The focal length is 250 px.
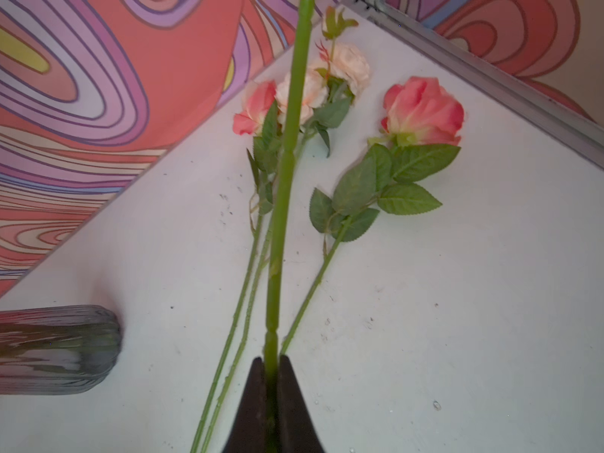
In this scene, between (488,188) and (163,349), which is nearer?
(488,188)

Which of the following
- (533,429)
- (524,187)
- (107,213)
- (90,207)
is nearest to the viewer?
(533,429)

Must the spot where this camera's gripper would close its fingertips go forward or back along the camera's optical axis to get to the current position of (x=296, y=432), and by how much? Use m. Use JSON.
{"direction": "back", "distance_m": 0.032}

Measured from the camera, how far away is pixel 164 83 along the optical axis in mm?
381

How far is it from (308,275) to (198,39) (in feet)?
1.202

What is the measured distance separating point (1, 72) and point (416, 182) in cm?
52.2

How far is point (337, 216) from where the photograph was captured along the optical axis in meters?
0.284

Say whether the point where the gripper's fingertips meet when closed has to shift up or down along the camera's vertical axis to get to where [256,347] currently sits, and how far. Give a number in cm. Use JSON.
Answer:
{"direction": "down", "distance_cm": 7.2}

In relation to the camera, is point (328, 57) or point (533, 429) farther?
point (328, 57)

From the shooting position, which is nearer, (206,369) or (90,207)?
(206,369)

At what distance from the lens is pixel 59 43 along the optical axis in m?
0.287

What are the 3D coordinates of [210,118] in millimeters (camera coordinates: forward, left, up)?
(419, 159, 174)

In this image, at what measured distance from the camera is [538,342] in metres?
0.215

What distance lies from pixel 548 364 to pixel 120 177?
0.607 m

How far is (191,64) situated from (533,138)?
0.436 metres

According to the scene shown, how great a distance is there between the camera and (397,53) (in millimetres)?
343

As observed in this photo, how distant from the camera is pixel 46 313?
0.848 ft

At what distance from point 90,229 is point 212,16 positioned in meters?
0.404

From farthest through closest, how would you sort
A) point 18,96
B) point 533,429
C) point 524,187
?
1. point 18,96
2. point 524,187
3. point 533,429

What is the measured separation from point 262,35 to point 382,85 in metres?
0.223

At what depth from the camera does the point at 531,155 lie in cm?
25.9

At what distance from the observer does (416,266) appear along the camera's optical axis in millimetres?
253

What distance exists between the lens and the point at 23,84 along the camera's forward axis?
293mm

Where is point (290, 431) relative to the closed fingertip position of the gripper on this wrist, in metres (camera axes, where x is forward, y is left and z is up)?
(-0.032, -0.011, 0.004)

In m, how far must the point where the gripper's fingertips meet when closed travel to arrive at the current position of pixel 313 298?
0.179

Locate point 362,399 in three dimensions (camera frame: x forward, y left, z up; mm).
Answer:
(230, -51, -141)

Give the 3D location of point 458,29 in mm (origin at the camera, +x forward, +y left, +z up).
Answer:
(359, -198, 238)
